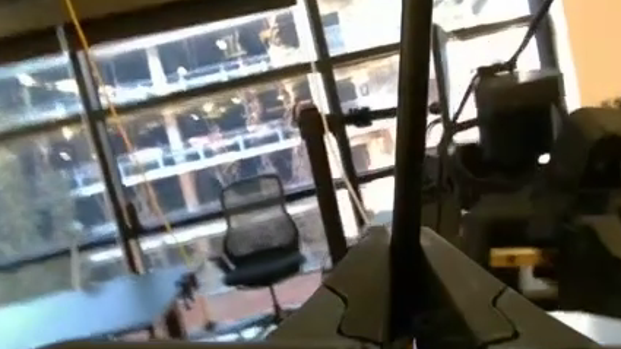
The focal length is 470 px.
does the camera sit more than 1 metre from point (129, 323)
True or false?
true
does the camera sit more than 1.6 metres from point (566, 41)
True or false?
true
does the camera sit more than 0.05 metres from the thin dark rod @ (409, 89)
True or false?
true
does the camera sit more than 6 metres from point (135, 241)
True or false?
false
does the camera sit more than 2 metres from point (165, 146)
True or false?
true
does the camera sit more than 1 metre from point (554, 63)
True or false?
true
